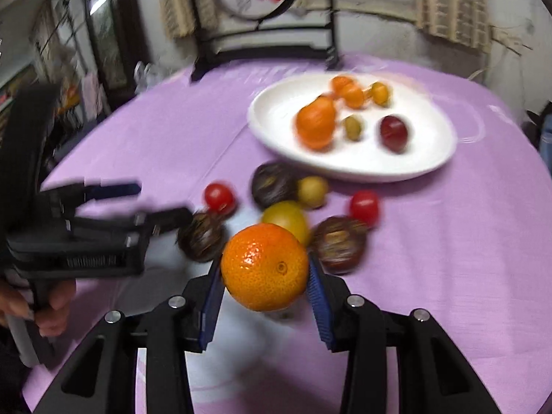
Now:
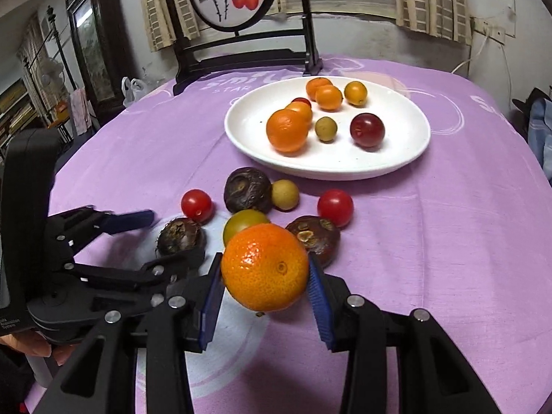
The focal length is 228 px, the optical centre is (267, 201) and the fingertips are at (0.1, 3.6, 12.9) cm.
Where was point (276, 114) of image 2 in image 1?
[305, 109]
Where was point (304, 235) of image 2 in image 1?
[337, 235]
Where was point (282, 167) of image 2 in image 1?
[307, 164]
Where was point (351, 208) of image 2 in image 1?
[379, 211]
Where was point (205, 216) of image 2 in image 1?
[227, 211]
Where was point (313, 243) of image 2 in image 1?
[347, 245]
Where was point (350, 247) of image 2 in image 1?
[377, 250]
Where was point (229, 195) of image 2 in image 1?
[256, 190]
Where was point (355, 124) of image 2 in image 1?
[383, 125]
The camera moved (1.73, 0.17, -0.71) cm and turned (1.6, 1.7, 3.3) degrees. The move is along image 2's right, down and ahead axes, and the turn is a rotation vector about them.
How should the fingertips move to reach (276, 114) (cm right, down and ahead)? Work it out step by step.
Match in image 1: (305, 109)
Lens distortion: too large to triangulate
Estimated depth ≈ 22.3 cm
Right of the camera ≈ 0.9 cm
Down from the camera ≈ -8.9 cm
From the fingertips = (right, down, depth) - fingertips = (0.9, -8.9, 22.3) - (0.1, 3.6, 12.9) = (0.8, -12.5, 9.4) cm
Would closing now pinch that exact spot? no
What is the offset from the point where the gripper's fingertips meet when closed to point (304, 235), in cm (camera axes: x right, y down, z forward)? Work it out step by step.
Match in image 1: (337, 235)
Lens distortion: too large to triangulate
Estimated depth ≈ 15.3 cm
Right of the camera = (x - centre x) × depth / focal length = (304 - 267) × 15.3 / 228 = 2.5 cm
Down from the camera = (y - centre y) × depth / focal length = (235 - 201) × 15.3 / 228 = 2.3 cm
From the fingertips = (right, down, depth) - fingertips = (2.5, 2.3, 15.3) - (0.1, 3.6, 12.9) = (2.4, -1.3, 2.4) cm
Would closing now pinch that exact spot? no
